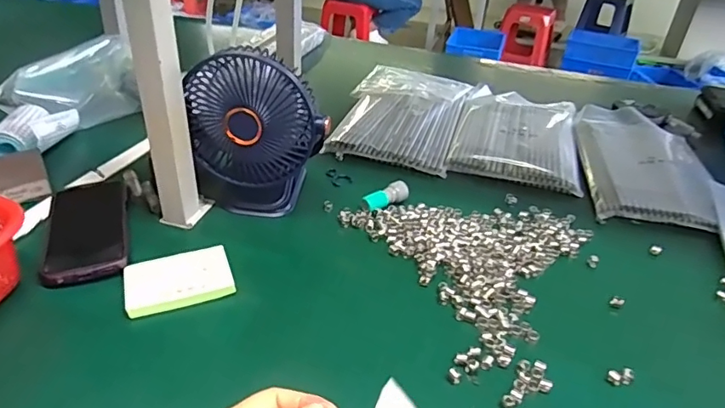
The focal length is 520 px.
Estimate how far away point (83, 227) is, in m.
0.553
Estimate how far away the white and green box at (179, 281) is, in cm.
49.7
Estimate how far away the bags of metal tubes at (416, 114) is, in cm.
85.6
